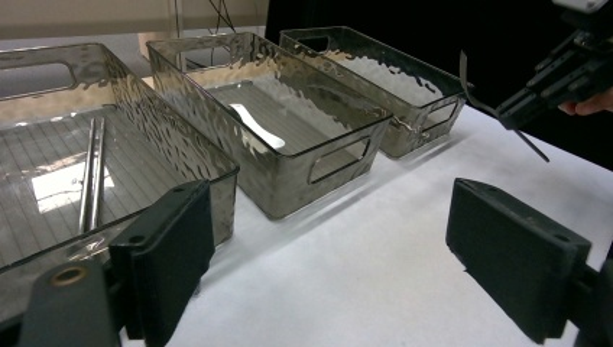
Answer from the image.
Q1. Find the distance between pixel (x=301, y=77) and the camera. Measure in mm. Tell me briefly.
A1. Seen from the camera, pixel (x=301, y=77) lies at a depth of 411mm.

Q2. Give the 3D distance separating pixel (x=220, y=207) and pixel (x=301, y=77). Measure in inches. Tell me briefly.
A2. Between pixel (x=220, y=207) and pixel (x=301, y=77), the distance is 9.6in.

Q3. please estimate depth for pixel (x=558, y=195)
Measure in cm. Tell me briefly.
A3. From the viewpoint of this photo, pixel (x=558, y=195) is 40.4cm away.

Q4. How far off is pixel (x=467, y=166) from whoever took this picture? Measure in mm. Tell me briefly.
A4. Measured from the camera, pixel (x=467, y=166) is 419mm away.

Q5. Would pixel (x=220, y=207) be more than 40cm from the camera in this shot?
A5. No

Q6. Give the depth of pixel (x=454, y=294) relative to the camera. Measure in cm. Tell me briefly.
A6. Pixel (x=454, y=294) is at a depth of 26.2cm.

